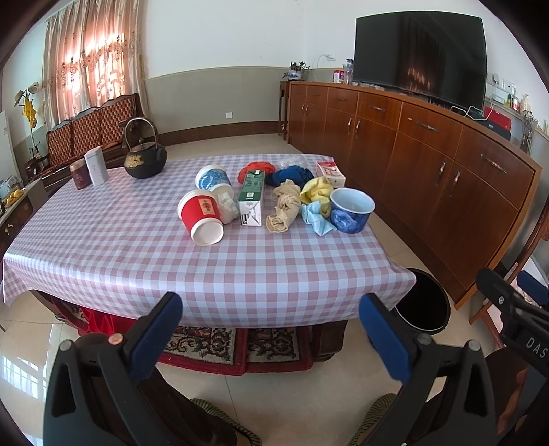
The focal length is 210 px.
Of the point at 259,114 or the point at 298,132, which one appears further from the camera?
the point at 259,114

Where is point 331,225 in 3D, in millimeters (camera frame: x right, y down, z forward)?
(114, -15, 361)

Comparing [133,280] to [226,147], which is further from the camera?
[226,147]

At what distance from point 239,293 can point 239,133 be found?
2.786 m

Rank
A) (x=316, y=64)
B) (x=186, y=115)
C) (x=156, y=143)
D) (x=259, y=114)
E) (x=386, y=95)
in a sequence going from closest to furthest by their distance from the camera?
(x=156, y=143) < (x=386, y=95) < (x=316, y=64) < (x=186, y=115) < (x=259, y=114)

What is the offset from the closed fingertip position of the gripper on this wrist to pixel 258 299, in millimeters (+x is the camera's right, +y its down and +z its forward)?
(-14, 57, 154)

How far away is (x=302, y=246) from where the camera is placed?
1.100 ft

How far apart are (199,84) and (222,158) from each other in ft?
7.315

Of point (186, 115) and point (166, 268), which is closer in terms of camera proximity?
point (166, 268)

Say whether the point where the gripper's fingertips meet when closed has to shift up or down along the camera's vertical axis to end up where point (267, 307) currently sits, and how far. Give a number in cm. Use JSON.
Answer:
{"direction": "down", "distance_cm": 7.3}

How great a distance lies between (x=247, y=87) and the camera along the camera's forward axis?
222.2cm

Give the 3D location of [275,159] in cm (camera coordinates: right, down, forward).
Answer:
(2.5, -24.0, 64.3)

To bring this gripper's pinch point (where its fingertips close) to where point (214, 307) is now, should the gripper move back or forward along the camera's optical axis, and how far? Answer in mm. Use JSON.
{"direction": "forward", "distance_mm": 160}

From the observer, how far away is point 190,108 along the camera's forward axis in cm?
221.1

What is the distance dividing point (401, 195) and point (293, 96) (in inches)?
64.45

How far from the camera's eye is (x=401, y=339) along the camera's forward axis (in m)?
0.063

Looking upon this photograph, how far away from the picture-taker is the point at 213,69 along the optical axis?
1.943 meters

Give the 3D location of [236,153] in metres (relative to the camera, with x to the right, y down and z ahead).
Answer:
(-0.329, -0.839, 2.063)

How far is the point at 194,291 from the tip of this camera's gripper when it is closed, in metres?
0.189

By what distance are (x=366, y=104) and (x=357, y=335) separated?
127.6 cm

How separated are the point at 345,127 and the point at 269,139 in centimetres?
138.7

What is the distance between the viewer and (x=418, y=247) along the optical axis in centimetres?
92.5

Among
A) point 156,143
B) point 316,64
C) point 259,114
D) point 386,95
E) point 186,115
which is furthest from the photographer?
point 259,114

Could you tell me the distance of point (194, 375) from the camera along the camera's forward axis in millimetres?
531

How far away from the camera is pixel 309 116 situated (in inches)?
67.98

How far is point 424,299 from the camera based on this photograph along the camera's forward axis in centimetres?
56.3

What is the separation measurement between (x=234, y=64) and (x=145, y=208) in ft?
8.513
